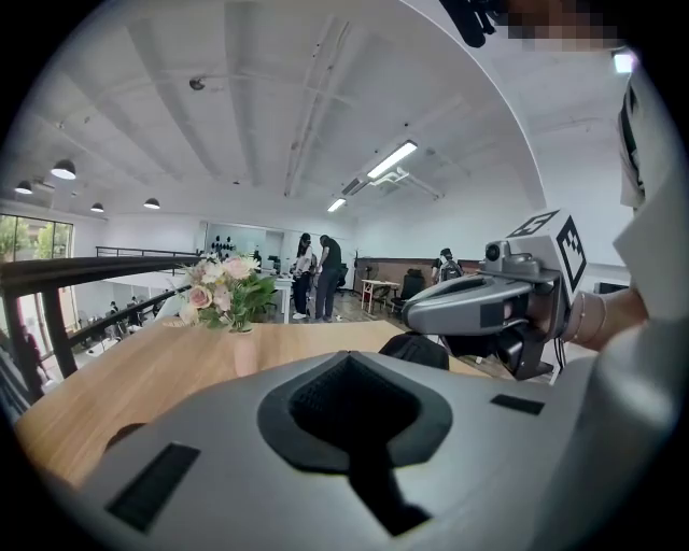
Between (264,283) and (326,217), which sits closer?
(264,283)

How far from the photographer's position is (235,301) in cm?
28.6

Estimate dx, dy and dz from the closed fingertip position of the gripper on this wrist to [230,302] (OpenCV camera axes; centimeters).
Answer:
(-22.6, 0.2, 16.3)

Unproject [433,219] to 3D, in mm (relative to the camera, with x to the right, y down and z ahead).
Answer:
(1922, -1196, 3145)

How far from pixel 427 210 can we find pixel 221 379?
4.040 m

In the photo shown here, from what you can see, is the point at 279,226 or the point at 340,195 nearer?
the point at 340,195

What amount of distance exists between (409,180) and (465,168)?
112.7 cm

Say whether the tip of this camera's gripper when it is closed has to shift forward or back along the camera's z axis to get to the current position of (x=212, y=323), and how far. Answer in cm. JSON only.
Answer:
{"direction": "forward", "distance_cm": 14.8}

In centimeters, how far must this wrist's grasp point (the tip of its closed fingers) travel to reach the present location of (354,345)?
54.7

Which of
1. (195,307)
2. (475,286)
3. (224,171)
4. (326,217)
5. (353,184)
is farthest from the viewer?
(326,217)

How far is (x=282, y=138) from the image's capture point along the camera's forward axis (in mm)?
2615

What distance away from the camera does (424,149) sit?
205.9 centimetres

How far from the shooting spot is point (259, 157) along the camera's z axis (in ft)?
10.671

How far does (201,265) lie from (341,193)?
156.62 inches

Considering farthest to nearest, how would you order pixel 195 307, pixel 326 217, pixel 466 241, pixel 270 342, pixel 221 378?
pixel 326 217
pixel 466 241
pixel 270 342
pixel 221 378
pixel 195 307

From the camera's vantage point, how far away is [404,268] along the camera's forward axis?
3.838 meters

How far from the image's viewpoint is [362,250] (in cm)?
546.5

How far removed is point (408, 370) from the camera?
72mm

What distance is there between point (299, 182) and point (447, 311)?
207.66 inches

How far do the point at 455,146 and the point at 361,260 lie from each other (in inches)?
155.31

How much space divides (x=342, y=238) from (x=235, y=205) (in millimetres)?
3878

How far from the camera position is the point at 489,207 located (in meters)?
2.089

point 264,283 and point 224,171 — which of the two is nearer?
point 264,283

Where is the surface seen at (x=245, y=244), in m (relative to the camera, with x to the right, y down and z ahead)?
(-3.284, -0.984, 4.889)

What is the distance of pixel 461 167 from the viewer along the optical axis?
7.319 ft

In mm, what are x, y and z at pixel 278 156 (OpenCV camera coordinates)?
(-1582, -2830, 3227)

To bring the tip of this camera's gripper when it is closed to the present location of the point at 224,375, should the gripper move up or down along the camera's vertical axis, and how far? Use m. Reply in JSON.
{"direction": "down", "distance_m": 0.206}
